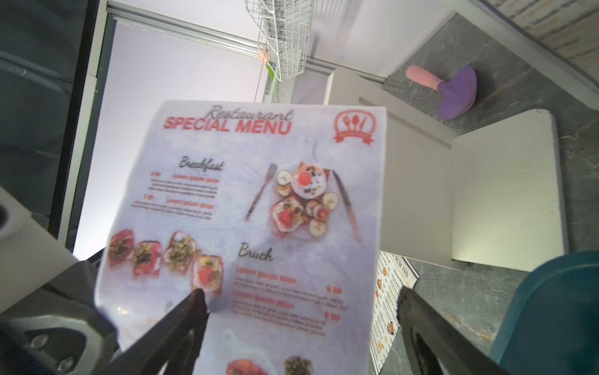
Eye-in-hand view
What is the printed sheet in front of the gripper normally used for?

Choosing food to order

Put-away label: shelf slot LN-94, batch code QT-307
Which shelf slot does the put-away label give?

The label gives shelf slot LN-94.

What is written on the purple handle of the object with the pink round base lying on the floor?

The colours are swapped, as the handle is pink and the wide rounded part is purple, and no writing can be made out on it.

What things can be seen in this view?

A printed sheet, dark gripper fingers, a wire basket, a pink and purple object, pale panels and a teal container

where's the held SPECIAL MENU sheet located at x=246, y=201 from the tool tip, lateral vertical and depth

The hand-frame displacement from the fingertips to the held SPECIAL MENU sheet located at x=246, y=201 is 1.1 inches to the left, 1.4 inches up and 1.0 inches forward.

